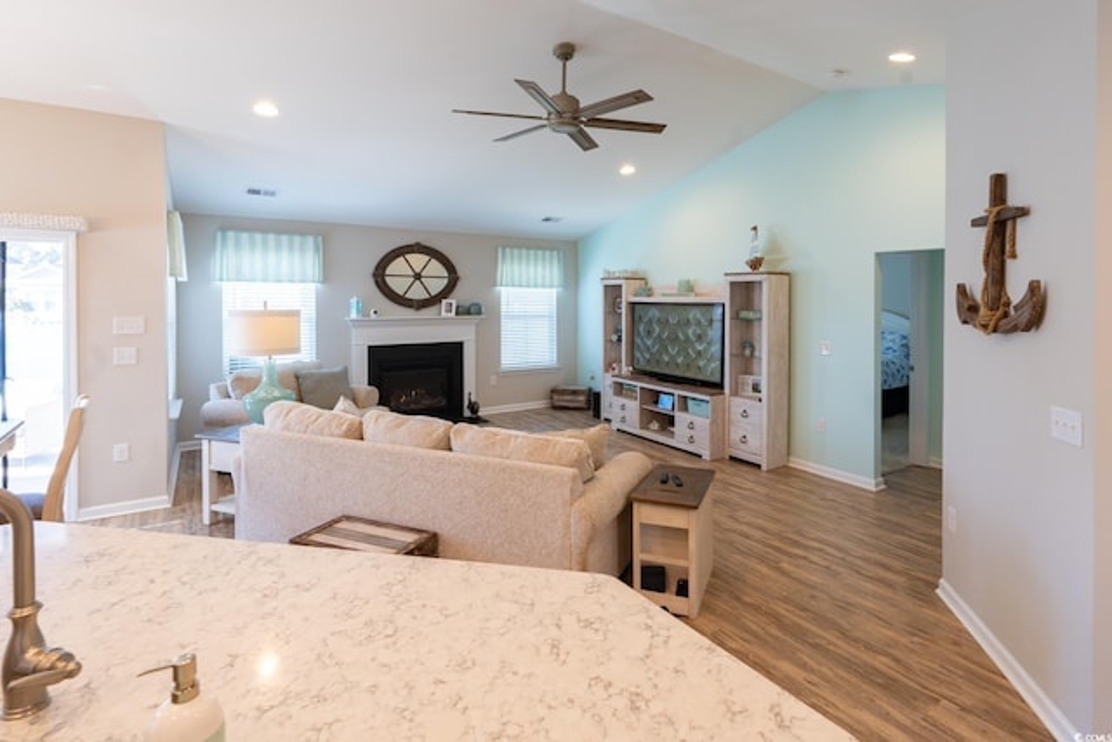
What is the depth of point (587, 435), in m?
3.156
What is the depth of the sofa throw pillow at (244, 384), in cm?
575.4
